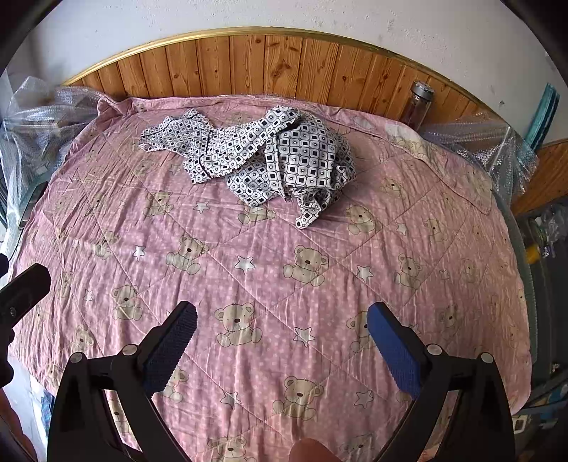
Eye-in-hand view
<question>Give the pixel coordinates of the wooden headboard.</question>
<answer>(269, 64)</answer>
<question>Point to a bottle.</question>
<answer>(418, 104)</answer>
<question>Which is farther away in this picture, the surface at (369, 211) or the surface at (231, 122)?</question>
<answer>That would be the surface at (231, 122).</answer>
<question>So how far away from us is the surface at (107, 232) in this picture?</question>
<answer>I'd estimate 11.9 inches.</answer>
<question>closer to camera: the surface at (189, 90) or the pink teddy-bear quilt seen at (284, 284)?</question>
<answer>That's the pink teddy-bear quilt seen at (284, 284).</answer>
